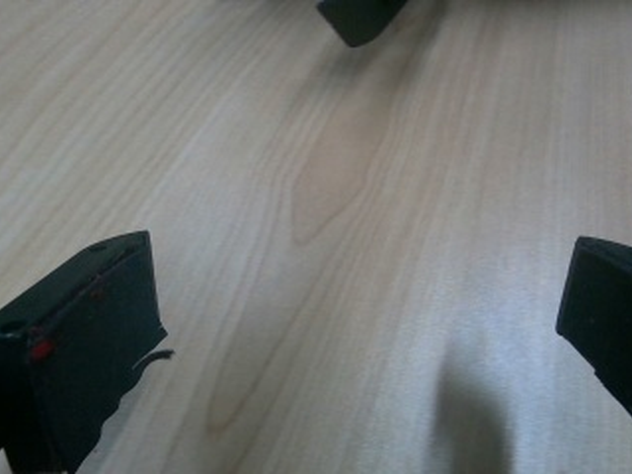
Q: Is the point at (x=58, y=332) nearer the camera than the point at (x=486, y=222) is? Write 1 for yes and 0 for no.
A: 1
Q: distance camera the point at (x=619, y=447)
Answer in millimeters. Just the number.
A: 105
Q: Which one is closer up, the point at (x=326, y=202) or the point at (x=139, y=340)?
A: point at (x=139, y=340)
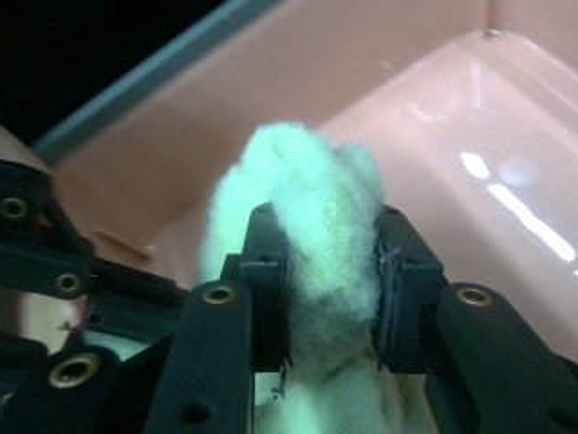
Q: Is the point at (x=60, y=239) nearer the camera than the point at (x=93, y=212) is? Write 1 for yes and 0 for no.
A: 1
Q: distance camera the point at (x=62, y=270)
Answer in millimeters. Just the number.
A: 99
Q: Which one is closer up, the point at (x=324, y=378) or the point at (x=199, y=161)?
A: point at (x=324, y=378)
